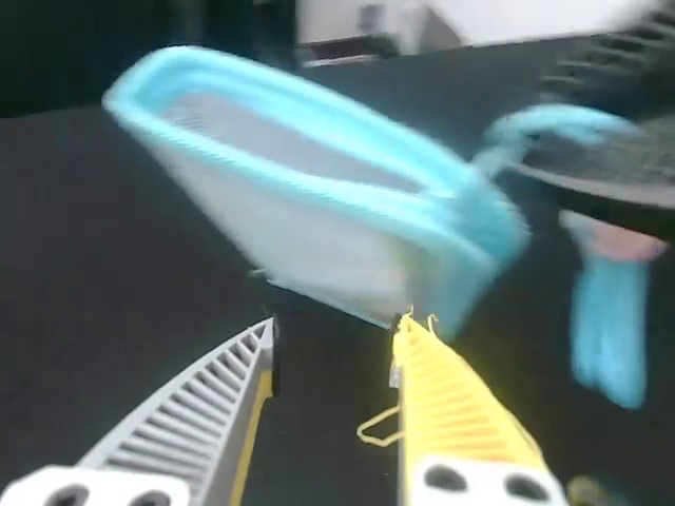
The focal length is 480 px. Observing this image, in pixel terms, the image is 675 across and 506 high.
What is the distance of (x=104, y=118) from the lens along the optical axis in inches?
19.21

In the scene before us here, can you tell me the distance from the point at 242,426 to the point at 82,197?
1.251 ft

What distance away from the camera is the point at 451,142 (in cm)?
45.5

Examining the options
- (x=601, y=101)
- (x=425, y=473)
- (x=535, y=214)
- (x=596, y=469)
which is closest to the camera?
(x=425, y=473)

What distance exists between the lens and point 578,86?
0.380 ft

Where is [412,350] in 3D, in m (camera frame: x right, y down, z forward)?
(0.022, 0.026, 0.120)

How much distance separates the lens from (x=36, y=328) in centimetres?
33.3

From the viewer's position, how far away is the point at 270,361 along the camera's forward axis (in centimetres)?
11.8

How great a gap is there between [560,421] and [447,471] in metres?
0.252

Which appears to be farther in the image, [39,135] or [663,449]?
[39,135]

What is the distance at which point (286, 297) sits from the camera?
1.142ft

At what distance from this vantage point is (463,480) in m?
0.078

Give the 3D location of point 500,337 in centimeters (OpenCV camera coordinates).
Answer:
(11.8, 6.2, 32.5)

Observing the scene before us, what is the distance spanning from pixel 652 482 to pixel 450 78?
1.334 feet

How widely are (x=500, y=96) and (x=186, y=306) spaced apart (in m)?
0.378

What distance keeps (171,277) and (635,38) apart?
32.0 cm

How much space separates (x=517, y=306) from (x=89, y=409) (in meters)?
0.291

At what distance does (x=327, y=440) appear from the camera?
0.935 ft

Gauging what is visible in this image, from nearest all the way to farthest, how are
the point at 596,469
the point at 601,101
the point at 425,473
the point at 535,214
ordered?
the point at 425,473 → the point at 601,101 → the point at 596,469 → the point at 535,214

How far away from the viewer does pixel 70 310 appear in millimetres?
343

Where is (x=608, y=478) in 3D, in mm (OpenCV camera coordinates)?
(158, 130, 268)

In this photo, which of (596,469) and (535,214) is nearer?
(596,469)

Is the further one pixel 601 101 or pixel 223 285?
pixel 223 285
